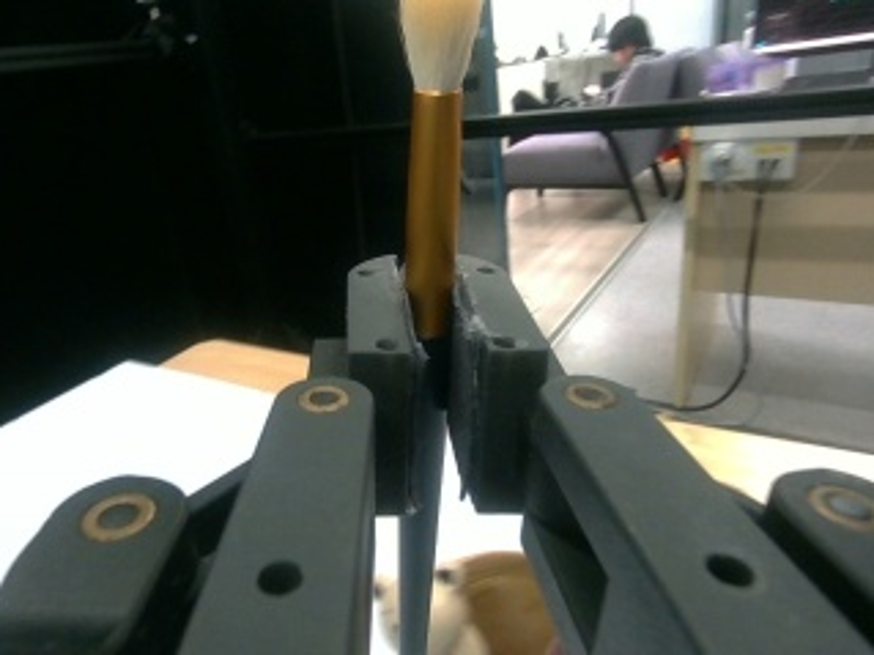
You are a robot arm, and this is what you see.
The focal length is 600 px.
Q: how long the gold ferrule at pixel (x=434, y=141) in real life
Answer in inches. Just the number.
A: 1.6
